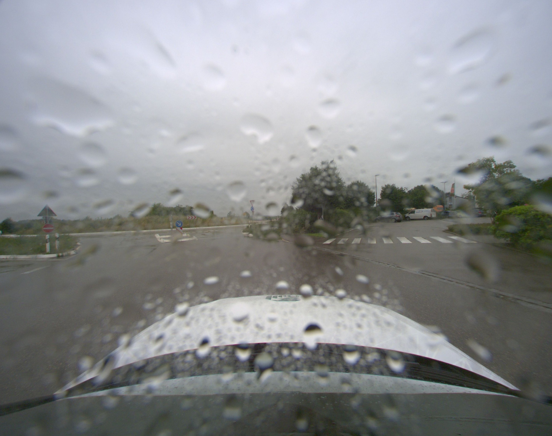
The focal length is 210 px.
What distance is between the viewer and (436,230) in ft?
48.0

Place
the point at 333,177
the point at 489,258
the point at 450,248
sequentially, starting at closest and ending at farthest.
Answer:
1. the point at 489,258
2. the point at 450,248
3. the point at 333,177

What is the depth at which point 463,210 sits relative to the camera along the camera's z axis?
38.7 m

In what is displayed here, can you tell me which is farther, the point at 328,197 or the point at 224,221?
the point at 224,221

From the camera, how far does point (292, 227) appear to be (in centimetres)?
2204

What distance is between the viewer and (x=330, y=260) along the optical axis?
7325 mm

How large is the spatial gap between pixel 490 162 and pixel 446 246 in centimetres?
694

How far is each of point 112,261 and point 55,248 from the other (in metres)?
7.69

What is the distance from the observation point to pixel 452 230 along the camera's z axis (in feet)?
43.0

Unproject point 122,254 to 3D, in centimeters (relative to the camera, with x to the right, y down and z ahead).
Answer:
(-889, 208, 1165)

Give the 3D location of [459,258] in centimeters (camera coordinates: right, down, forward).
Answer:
(552, 128, 635)

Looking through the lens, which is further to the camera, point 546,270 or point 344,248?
point 344,248

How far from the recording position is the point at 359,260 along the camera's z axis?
283 inches

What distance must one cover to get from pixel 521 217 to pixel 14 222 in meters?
110

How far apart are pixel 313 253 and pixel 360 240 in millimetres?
4633

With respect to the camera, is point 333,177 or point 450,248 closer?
point 450,248

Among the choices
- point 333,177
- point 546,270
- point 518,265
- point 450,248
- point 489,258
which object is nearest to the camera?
point 546,270

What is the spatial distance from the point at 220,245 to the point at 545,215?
13.9 m

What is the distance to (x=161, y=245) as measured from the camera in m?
17.1

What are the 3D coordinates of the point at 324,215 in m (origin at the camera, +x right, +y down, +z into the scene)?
(4.45, -0.07, 20.51)

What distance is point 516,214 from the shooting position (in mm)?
7116

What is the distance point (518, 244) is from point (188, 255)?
13009 millimetres

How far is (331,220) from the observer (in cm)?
1983
